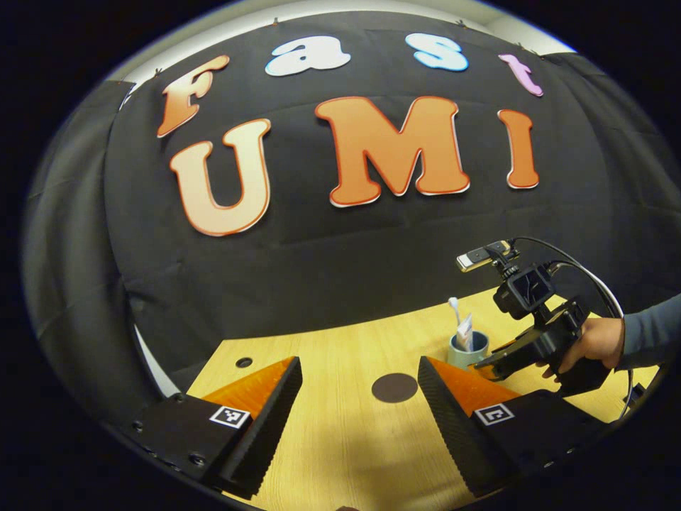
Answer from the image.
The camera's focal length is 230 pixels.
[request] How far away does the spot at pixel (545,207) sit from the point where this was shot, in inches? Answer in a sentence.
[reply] The camera depth at the spot at pixel (545,207) is 24.7 inches.
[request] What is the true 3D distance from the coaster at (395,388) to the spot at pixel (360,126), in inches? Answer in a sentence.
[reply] Measured point to point, the coaster at (395,388) and the spot at pixel (360,126) are 28.6 inches apart.
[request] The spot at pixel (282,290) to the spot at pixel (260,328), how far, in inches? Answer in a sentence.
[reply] The estimated distance from the spot at pixel (260,328) to the spot at pixel (282,290) is 7.1 inches.
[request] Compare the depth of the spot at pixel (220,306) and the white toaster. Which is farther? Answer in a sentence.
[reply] I don't see any white toaster in this image.
